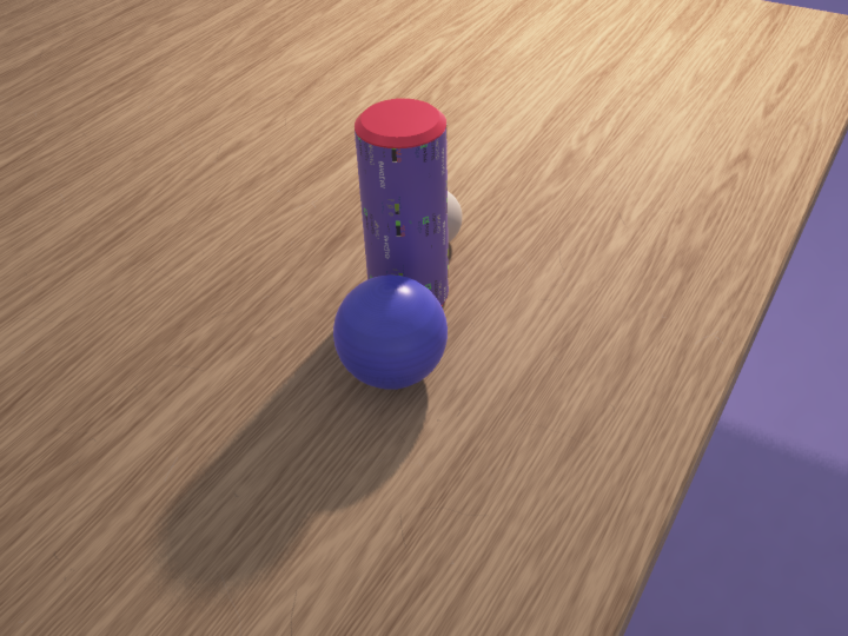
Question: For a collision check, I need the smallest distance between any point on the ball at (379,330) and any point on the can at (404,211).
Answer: 0.5 inches.

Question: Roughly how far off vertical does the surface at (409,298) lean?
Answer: 66°.

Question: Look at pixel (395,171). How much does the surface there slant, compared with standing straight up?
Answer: 0°.

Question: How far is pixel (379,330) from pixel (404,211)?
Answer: 3.0 inches.

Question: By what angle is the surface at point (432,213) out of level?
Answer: 90°.

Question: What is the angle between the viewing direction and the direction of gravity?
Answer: 49°.

